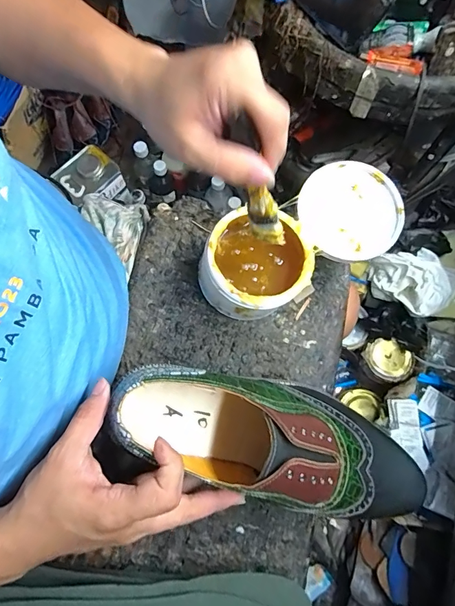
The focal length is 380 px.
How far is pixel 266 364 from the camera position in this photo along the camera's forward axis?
1.417ft

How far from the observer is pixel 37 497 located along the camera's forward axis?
0.271 m

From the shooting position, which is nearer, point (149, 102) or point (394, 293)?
point (149, 102)

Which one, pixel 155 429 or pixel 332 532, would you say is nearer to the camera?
pixel 155 429

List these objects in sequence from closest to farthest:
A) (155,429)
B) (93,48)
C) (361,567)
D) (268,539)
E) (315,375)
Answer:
(93,48) → (155,429) → (268,539) → (315,375) → (361,567)

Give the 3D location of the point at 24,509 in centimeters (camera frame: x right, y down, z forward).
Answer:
(-14.1, 14.2, 26.9)

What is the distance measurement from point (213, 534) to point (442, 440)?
0.535m

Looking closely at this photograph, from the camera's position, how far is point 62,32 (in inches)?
10.70

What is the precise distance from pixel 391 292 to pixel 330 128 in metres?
0.350

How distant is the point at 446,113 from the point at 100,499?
59.0 centimetres

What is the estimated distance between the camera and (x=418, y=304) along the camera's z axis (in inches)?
29.62

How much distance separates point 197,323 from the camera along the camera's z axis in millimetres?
433

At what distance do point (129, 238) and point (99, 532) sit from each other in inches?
11.79

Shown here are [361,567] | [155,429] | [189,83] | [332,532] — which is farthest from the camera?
[332,532]

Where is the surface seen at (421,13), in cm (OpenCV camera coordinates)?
(25.4, -38.1, 49.1)

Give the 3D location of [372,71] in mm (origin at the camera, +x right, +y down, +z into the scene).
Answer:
(184, -296, 480)

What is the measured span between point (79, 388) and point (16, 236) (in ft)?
0.475

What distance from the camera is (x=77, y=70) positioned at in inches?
10.76

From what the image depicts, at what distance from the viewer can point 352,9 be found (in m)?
0.755

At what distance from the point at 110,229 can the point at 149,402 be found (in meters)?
0.219

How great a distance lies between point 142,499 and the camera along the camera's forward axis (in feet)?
0.882

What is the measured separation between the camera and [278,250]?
0.415 metres

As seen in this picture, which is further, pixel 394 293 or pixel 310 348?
pixel 394 293
